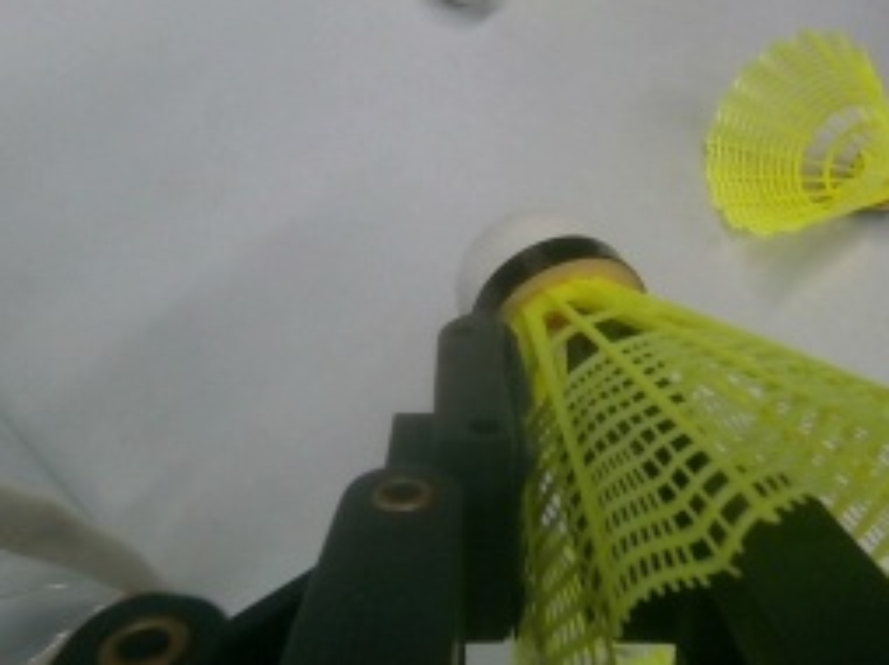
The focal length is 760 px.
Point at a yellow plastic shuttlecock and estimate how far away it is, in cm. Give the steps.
Position in the image: (813, 159)
Opposite edges: (793, 38), (828, 213)
Span in pixels = sqrt((828 - 793)^2 + (213 - 38)^2) = 178 px
Actual span: about 5.9 cm
Depth = focal length * actual span / span in pixels = 760 * 5.9 / 178 = 25.2 cm
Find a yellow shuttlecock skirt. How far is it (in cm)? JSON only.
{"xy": [701, 425], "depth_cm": 7.9}
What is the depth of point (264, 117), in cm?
23.0
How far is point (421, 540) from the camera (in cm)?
6.8
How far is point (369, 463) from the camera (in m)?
0.193
